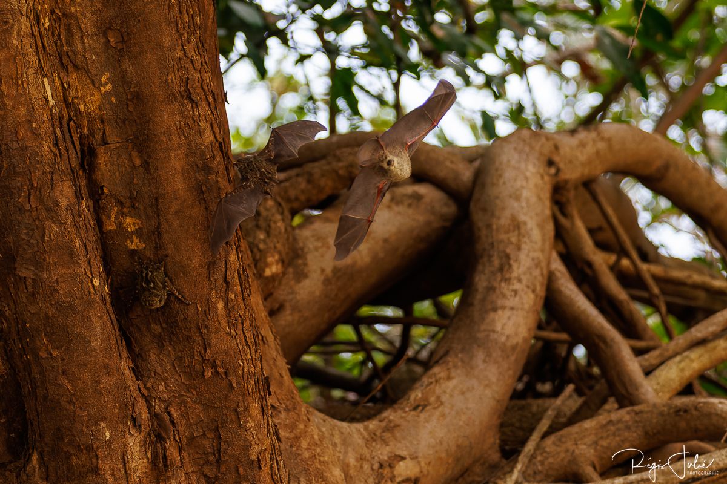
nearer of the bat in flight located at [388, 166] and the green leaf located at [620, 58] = bat in flight
